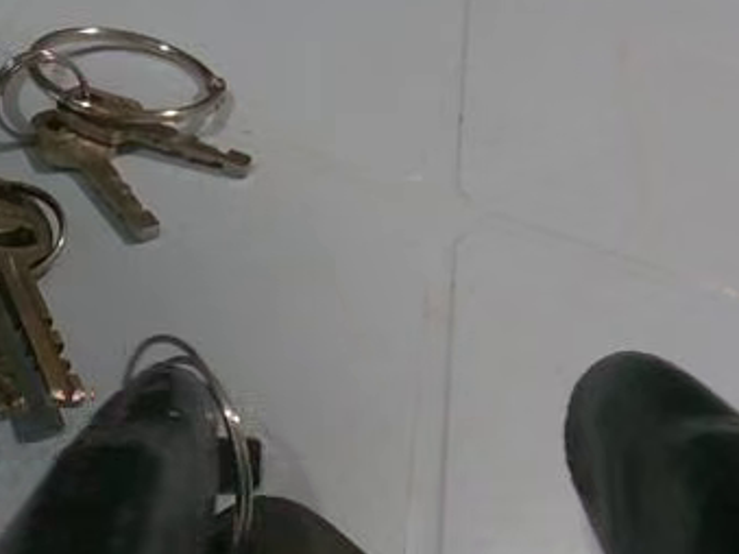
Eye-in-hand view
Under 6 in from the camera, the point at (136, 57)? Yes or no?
no

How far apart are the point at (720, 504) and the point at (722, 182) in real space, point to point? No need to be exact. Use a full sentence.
A straight line from the point at (720, 504) to the point at (722, 182) would be 7 in long.

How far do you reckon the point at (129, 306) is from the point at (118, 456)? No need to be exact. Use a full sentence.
The straight-line distance between the point at (129, 306) and the point at (118, 456) is 3 in.

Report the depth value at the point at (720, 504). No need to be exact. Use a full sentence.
The distance from the camera to the point at (720, 504) comes out to 3 in.

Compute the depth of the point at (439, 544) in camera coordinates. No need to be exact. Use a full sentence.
Along the camera's viewing axis, the point at (439, 544) is 5 in out.

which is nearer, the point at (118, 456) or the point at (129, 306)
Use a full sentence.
Between the point at (118, 456) and the point at (129, 306), the lens is nearest to the point at (118, 456).

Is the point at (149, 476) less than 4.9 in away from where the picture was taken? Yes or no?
yes

